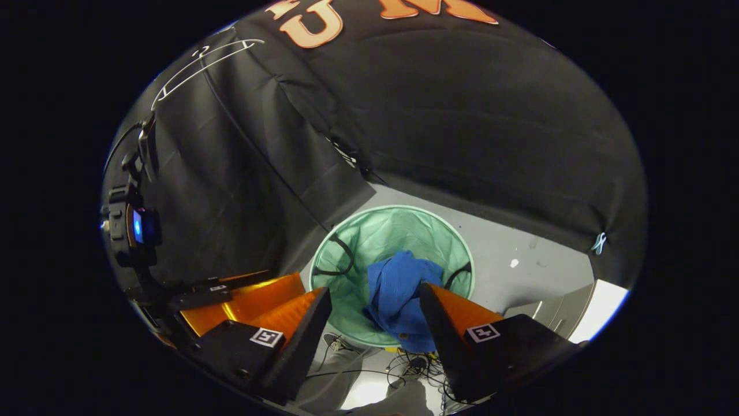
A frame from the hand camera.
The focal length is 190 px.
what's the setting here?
An indoor area with a plain grey floor and black fabric hung around it.

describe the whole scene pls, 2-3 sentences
A fisheye view looks down on an open green fabric basket with crumpled blue cloth inside, on a grey floor. Black and orange gripper fingers with square black-and-white markers reach in from the bottom. Black fabric with some orange lettering hangs behind, and there are loose cables near the bottom.

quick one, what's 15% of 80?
12

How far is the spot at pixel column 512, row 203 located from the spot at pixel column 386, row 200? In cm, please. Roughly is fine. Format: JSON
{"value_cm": 66}

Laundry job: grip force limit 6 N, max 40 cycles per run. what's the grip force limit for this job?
6 N

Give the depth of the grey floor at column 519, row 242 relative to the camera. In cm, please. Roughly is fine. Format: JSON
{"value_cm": 65}

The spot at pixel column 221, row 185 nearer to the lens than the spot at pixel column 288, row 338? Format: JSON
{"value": false}

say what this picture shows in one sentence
A wide-angle view past a gripper's black and orange fingers, looking down at a round green fabric basket with blue cloth in it.

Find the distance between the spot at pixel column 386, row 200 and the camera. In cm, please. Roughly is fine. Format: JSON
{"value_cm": 103}

